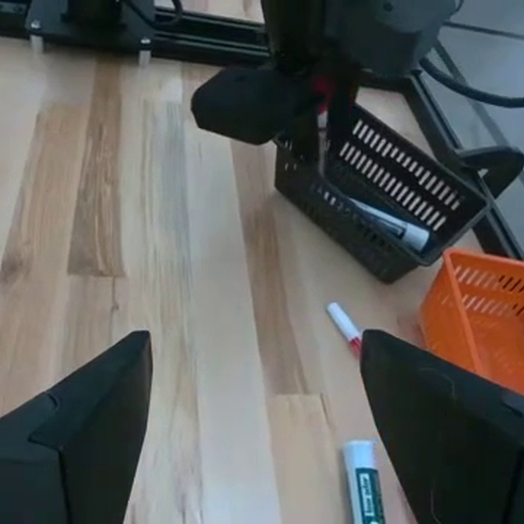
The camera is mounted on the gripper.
(1) how far in front of the tool tip is the orange bin seen at 515,326, along the approach
(Unit: millimeters) Answer in a sentence.
Solution: For the fingertips to be even with the orange bin seen at 515,326, the arm must advance 235 mm.
(2) how far in front of the tool tip is the red marker seen at 344,322, along the approach
(Unit: millimeters) Answer in a sentence.
Solution: For the fingertips to be even with the red marker seen at 344,322, the arm must advance 208 mm.
(3) how far in front of the tool tip is the teal marker seen at 360,449, along the approach
(Unit: millimeters) Answer in a sentence.
Solution: For the fingertips to be even with the teal marker seen at 360,449, the arm must advance 125 mm.
